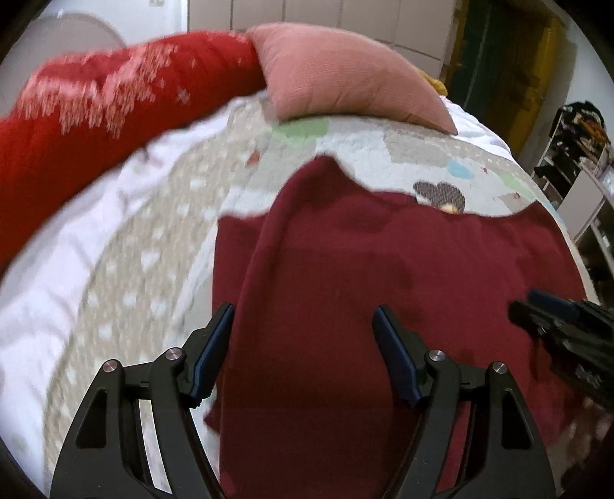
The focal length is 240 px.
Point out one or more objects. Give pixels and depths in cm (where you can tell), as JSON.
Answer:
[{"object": "red bolster", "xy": [96, 103]}, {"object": "patchwork quilt", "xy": [161, 238], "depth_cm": 17.4}, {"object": "dark red garment", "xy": [345, 291], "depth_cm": 12.8}, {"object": "pink cushion", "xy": [345, 76], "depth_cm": 28.3}]

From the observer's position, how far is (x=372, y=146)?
0.981 ft

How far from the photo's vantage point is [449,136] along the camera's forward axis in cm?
40.1

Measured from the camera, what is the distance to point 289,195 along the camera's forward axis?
15.7cm

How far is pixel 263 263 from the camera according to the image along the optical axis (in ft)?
0.420

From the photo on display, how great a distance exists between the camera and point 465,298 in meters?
0.131

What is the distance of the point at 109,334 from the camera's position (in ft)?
0.377

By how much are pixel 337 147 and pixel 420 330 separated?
0.248 metres

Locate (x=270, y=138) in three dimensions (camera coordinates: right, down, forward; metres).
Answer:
(-0.042, -0.144, 0.279)

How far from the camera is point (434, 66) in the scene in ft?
4.029

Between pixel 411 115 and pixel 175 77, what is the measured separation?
0.428 meters

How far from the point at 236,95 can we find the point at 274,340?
19.32 inches

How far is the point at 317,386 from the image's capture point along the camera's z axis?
0.095m

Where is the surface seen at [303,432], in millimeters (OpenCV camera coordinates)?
(0, 81, 84)

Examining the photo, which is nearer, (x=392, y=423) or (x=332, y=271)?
(x=392, y=423)

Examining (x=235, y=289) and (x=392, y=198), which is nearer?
(x=235, y=289)

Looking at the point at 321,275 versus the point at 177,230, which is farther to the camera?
the point at 177,230

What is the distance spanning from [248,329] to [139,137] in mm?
320
